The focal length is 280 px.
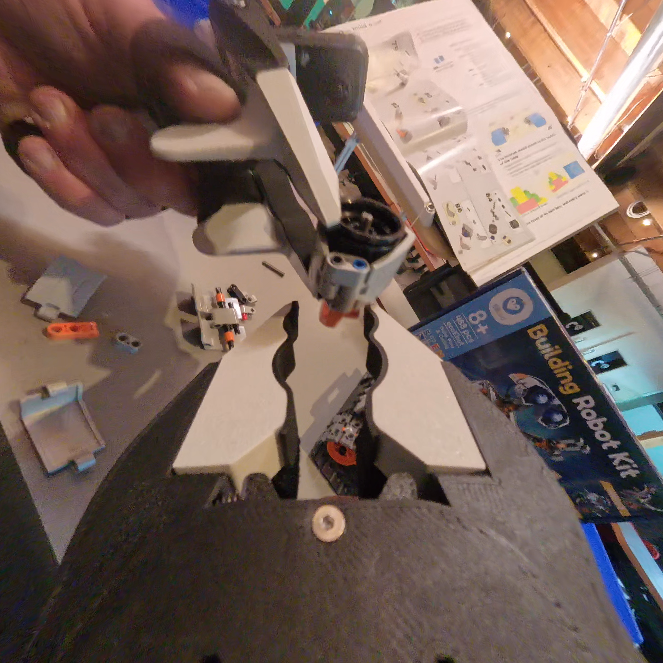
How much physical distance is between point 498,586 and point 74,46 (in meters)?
0.22

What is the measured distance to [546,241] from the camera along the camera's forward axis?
387 millimetres

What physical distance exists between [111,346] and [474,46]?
0.64 m

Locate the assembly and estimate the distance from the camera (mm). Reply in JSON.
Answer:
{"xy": [340, 276], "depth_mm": 92}

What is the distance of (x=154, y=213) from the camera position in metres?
0.17

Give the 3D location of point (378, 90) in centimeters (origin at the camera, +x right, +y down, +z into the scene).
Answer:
(6.6, -34.2, 39.5)

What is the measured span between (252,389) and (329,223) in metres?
0.06

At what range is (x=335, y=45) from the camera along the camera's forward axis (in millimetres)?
169

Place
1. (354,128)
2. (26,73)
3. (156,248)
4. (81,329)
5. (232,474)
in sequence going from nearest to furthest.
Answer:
(232,474), (26,73), (81,329), (156,248), (354,128)

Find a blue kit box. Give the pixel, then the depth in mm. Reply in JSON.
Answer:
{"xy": [538, 394], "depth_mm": 350}

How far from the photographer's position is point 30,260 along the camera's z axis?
0.18 metres

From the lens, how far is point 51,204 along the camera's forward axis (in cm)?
20.0

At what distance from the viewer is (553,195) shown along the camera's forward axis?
0.40 m

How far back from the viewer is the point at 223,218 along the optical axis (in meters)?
0.15

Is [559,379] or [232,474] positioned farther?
[559,379]

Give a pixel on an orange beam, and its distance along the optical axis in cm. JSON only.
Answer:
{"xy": [71, 330], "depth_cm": 17.2}

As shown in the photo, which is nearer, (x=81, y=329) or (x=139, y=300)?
(x=81, y=329)

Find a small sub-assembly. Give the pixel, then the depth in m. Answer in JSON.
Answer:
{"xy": [222, 312], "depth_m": 0.250}

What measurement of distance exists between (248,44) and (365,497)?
0.33 metres

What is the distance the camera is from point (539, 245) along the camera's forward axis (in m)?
0.38

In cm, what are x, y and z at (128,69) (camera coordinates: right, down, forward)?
(-8.8, -11.3, 12.0)
